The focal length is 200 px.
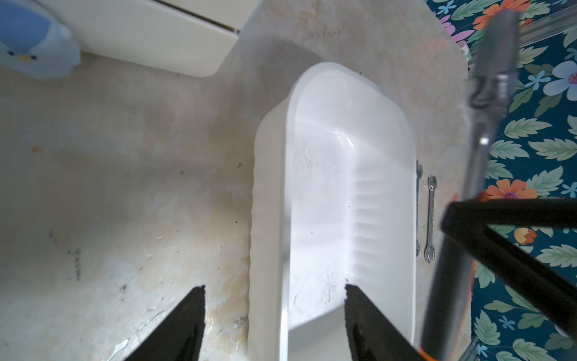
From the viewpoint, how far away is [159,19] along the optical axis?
0.093 meters

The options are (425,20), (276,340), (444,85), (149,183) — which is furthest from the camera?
(444,85)

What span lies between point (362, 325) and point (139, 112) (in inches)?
6.44

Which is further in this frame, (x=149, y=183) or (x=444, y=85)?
(x=444, y=85)

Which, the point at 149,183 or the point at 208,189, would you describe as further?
the point at 208,189

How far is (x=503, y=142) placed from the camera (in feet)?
1.718

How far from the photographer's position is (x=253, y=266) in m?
0.154

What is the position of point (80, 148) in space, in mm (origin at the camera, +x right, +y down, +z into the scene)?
(-112, -17, 112)

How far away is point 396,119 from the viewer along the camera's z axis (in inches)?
7.25

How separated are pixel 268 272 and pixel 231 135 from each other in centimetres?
10.0

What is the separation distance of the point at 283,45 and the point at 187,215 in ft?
0.551

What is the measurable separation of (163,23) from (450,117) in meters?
0.580

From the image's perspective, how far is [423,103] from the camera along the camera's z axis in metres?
0.374

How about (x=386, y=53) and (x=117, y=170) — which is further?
(x=386, y=53)

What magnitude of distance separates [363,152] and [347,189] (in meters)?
0.042

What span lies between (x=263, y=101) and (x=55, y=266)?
0.549 feet

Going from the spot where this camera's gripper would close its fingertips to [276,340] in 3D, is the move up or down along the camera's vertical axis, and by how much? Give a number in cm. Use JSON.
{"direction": "down", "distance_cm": 3.0}

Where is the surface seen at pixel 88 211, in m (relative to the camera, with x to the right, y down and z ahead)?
(-0.109, 0.016, 0.114)

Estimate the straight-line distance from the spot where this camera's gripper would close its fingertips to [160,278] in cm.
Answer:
8.8

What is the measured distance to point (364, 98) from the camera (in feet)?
0.552

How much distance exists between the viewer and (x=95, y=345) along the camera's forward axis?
11.4 centimetres

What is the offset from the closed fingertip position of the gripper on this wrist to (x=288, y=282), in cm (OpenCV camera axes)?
(0.4, 0.1, 1.4)

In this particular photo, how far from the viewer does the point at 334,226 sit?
22.0 cm

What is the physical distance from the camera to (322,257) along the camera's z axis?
0.683 ft

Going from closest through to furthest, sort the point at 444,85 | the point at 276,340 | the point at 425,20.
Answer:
the point at 276,340
the point at 425,20
the point at 444,85

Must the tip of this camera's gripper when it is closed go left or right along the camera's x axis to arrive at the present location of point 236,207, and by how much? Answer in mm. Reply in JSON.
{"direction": "left", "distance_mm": 36}

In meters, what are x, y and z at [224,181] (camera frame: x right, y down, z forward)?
(-0.044, 0.000, 0.158)
